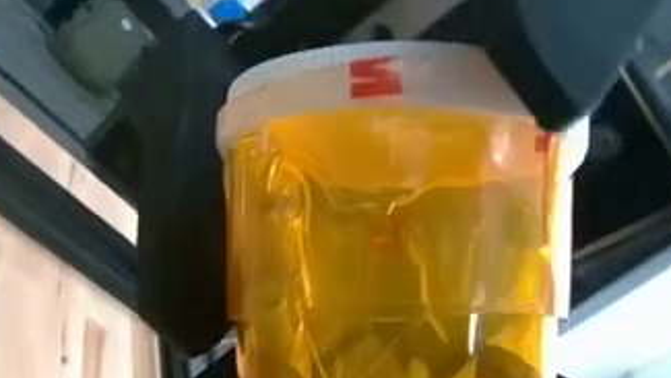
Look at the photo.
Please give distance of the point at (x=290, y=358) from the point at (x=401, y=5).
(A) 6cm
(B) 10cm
(B)
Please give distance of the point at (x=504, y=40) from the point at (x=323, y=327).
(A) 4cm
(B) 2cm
(A)
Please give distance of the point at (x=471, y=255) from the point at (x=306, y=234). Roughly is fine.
2cm
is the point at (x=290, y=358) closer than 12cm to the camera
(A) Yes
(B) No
(A)
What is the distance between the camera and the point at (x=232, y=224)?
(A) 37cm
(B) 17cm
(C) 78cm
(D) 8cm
(D)
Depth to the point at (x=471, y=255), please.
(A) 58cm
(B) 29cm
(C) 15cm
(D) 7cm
(D)
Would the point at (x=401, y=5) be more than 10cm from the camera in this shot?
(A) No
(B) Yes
(B)
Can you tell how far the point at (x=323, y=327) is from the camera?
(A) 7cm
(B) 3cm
(A)
